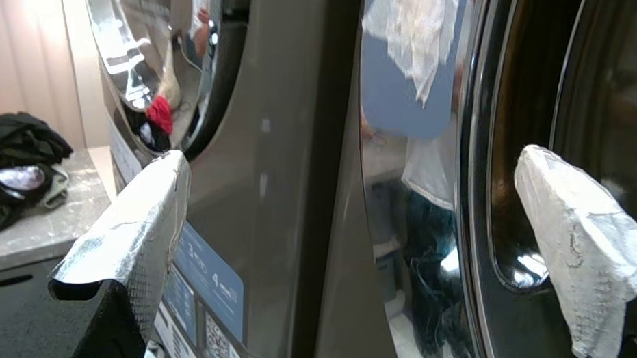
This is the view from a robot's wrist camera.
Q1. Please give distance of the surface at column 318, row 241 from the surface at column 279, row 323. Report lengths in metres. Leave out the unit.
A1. 0.104

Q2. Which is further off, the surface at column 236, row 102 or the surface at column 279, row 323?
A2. surface at column 279, row 323

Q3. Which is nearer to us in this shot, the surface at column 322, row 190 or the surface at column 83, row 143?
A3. surface at column 322, row 190

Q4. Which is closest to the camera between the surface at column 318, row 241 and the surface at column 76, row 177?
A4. surface at column 318, row 241

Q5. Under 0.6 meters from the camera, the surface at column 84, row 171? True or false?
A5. False

